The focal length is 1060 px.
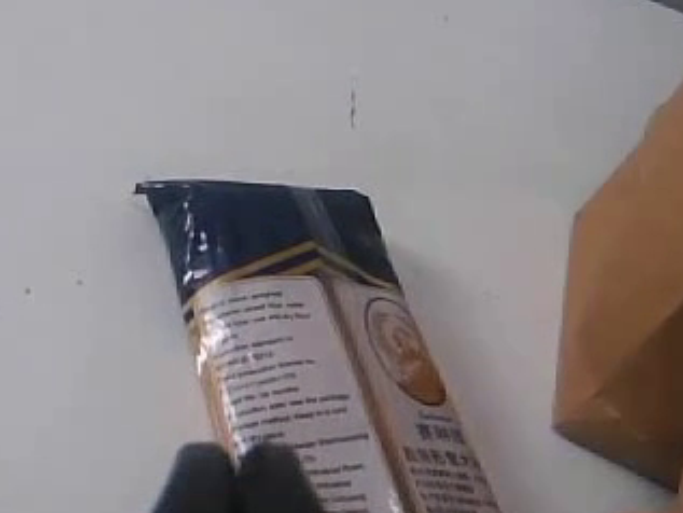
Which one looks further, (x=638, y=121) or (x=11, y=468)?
(x=638, y=121)

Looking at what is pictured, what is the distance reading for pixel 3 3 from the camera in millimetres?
448

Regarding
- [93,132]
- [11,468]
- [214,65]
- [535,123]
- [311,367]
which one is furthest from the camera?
[535,123]

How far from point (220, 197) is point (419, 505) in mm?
128

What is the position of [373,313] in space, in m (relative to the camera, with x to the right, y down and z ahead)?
(0.011, 0.020, 0.369)

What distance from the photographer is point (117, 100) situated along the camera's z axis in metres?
0.436

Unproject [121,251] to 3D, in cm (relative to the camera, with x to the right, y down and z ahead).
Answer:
(-7.9, -0.2, 37.6)

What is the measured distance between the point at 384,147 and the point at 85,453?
23.9 centimetres

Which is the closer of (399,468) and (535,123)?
(399,468)

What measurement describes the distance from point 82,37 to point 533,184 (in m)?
0.229

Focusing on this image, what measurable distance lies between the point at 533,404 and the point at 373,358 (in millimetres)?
95

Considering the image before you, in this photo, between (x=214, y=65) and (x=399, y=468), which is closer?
(x=399, y=468)

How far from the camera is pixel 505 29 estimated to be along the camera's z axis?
646 millimetres

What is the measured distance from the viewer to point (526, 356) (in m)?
0.438

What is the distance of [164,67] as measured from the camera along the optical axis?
0.467m

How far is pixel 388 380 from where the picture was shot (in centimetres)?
34.9

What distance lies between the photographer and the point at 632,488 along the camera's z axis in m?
0.411

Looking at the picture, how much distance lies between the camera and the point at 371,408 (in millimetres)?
336

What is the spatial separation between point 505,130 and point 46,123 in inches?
9.93

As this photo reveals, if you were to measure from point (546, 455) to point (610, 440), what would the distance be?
0.97 inches

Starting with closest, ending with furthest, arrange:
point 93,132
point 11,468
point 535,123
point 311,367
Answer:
point 11,468, point 311,367, point 93,132, point 535,123

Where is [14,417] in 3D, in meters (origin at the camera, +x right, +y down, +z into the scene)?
(-0.097, 0.048, 0.307)

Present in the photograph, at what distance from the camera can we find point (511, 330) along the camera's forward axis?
44.6 centimetres
